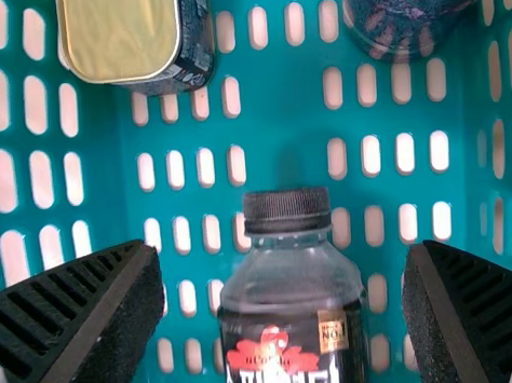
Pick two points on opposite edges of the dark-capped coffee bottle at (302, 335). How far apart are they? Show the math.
Real span ≈ 5.9 cm
Endpoints: (221, 341), (362, 332)
Span in pixels = √((362 − 221)² + (341 − 332)²) = 141 px
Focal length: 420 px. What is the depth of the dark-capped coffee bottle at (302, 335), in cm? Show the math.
Depth = focal length × real span ÷ span in pixels = 420 × 5.9 ÷ 141 = 17.6 cm
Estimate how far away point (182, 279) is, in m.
0.243
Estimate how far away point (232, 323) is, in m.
0.173
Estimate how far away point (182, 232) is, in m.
0.240
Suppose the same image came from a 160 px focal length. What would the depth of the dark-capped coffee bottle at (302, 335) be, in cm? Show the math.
Depth = focal length × real span ÷ span in pixels = 160 × 5.9 ÷ 141 = 6.7 cm
